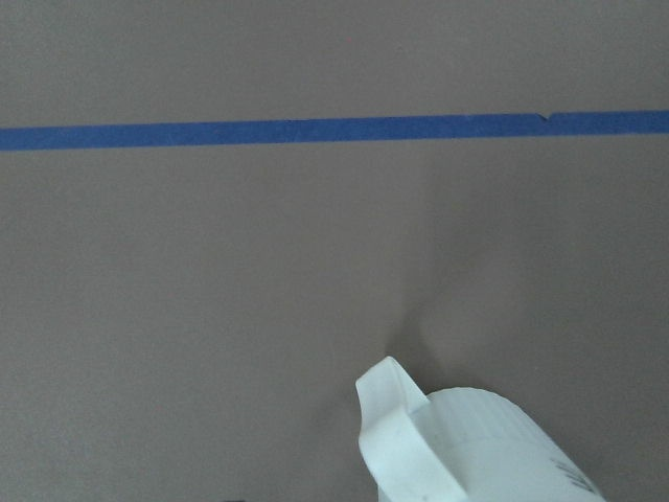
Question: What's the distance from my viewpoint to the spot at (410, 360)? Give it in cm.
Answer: 22.2

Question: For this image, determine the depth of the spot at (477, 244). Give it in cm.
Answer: 21.7

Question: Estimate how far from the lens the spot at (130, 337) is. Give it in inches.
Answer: 8.8

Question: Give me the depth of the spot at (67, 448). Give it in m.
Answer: 0.230

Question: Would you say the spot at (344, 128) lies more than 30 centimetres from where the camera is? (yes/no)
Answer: no

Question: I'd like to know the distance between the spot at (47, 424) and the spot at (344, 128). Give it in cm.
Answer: 19.6

